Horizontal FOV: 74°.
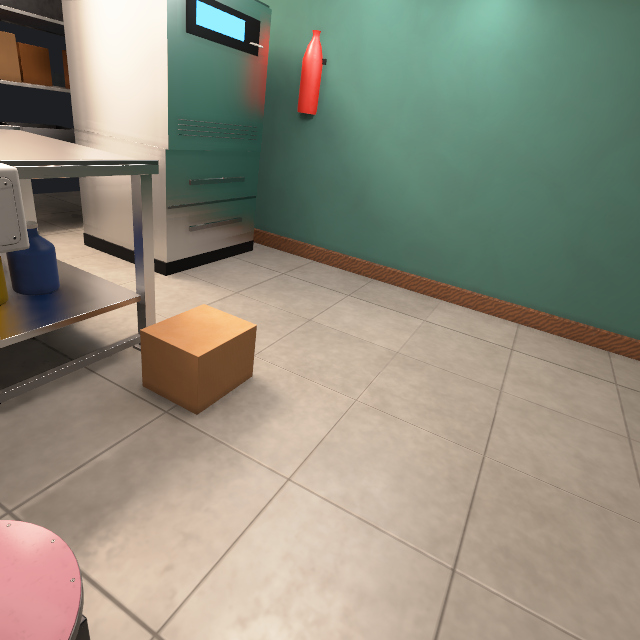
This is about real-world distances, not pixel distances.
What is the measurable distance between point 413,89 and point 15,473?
3.22 m

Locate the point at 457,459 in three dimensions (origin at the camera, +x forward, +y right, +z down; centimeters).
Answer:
(172.7, 56.5, 57.4)

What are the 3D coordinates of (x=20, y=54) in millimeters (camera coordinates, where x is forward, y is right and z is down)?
(3144, -2241, -1986)

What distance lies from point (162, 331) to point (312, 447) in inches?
30.82

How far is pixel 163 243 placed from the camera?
2953 mm

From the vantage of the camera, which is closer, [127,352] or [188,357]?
[188,357]

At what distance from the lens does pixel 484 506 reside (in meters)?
1.52

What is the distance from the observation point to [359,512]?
1.42 meters

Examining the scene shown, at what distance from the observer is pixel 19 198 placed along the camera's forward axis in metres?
0.51

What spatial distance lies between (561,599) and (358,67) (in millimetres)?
3391

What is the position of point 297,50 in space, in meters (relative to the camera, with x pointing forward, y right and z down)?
(3.369, -0.180, -2.161)

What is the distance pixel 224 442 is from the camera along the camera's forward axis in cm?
162.4

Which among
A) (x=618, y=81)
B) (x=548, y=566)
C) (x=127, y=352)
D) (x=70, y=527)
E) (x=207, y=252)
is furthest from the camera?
(x=207, y=252)

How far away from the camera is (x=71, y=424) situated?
159.4cm

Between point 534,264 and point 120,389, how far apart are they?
9.183 feet

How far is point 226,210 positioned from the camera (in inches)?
133.13

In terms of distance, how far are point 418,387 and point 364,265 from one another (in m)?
1.67

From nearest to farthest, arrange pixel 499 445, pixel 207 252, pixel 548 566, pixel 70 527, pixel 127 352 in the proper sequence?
1. pixel 70 527
2. pixel 548 566
3. pixel 499 445
4. pixel 127 352
5. pixel 207 252

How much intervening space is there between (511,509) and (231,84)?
3.06 m

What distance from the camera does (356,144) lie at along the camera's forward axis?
338.2cm

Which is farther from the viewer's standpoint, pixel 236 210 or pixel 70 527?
pixel 236 210

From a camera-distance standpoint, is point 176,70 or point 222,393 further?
point 176,70

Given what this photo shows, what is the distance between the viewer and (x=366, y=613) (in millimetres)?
1128
